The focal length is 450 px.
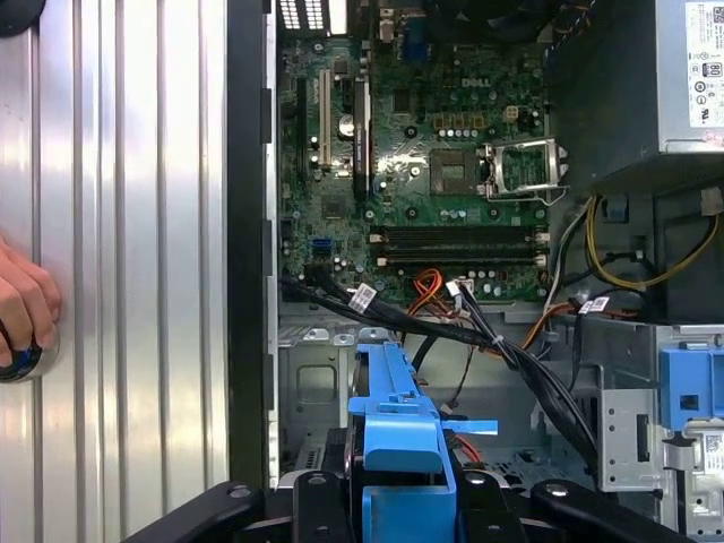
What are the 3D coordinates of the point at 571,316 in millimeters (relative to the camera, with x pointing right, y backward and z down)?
(171, -359, 32)

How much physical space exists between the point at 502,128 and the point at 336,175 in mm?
160

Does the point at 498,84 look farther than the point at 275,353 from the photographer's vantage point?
Yes

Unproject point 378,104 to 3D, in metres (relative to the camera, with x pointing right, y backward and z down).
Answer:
(0.018, -0.413, -0.159)

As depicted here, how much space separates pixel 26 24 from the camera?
42.1 centimetres

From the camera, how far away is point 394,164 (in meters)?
0.411

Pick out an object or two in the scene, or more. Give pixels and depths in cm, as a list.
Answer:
- silver cage (629,441): 26.5 cm
- case (453,379): 42.5 cm
- blue caddy (395,422): 11.5 cm

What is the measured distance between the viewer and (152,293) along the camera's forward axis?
422 millimetres

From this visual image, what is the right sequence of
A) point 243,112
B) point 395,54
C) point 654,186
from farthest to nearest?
point 395,54 → point 654,186 → point 243,112

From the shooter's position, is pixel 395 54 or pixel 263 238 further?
pixel 395 54

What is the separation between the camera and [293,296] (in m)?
0.409

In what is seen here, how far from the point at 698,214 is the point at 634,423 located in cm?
20.9

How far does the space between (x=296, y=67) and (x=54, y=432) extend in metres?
0.410

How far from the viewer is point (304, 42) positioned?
41.2 centimetres

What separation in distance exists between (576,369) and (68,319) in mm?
448

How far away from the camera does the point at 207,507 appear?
10.0 centimetres

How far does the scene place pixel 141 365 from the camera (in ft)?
1.382

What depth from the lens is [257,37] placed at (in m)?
0.252
